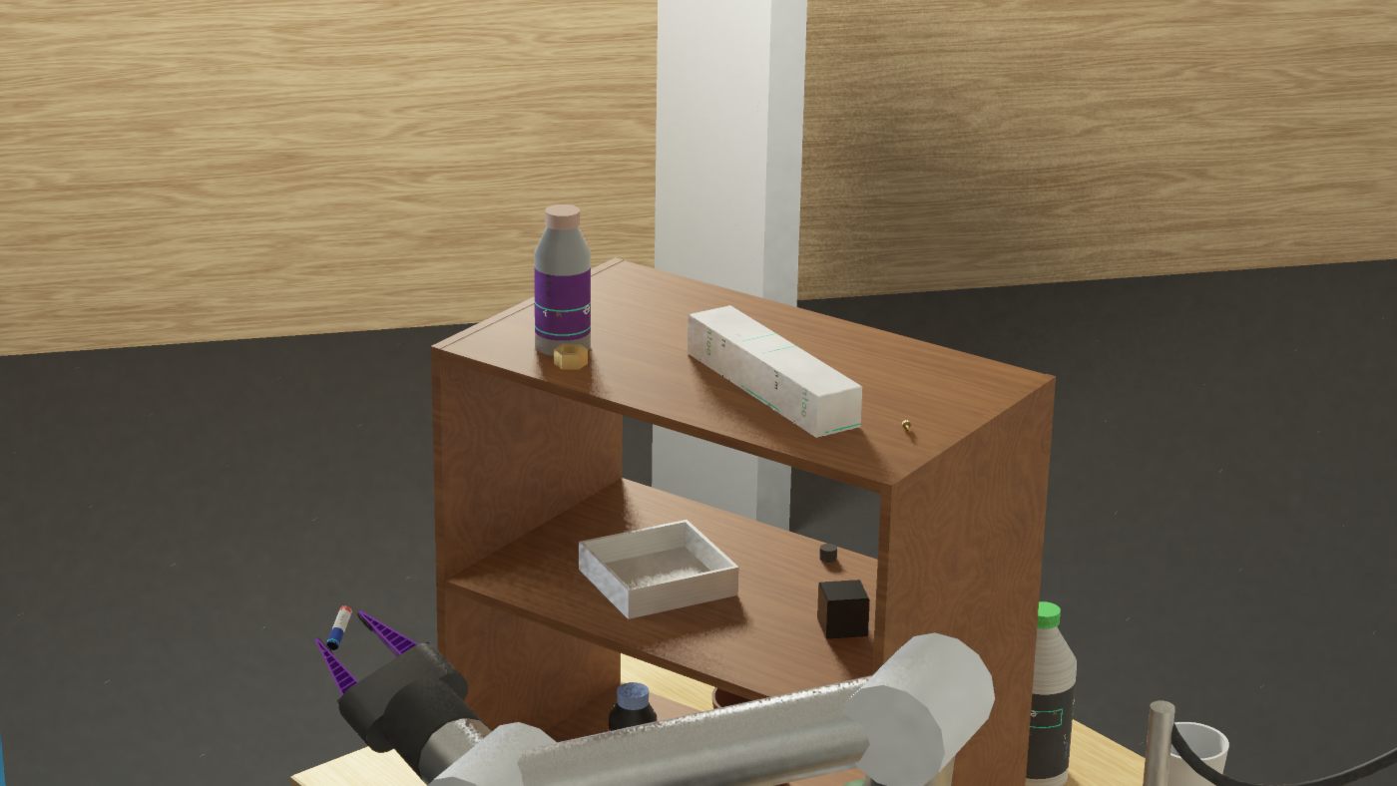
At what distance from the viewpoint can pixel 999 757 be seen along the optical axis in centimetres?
256.0

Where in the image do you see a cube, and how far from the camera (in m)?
[843,608], 2.485 m

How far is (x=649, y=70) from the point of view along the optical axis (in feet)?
19.554

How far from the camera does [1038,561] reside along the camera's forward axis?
2.525 metres

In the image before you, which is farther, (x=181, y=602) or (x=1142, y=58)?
(x=1142, y=58)

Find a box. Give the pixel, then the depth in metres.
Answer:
(774, 371), 2.369 metres

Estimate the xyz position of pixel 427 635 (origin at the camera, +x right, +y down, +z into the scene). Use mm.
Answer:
(-461, 413, 4814)

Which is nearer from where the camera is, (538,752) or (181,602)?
(538,752)

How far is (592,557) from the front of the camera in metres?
2.575

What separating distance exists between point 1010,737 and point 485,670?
1.636 ft

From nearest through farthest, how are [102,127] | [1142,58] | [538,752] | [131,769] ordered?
[538,752] < [131,769] < [102,127] < [1142,58]

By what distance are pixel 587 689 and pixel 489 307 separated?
331.1cm

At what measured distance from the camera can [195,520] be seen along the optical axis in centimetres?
520.2

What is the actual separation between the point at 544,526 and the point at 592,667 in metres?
0.209

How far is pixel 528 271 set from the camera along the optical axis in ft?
19.949

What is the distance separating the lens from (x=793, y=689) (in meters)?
2.412

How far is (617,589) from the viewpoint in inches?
99.77

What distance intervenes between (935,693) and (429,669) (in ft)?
1.454

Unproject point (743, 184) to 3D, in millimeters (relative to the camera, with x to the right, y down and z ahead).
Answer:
(79, -362, 4901)
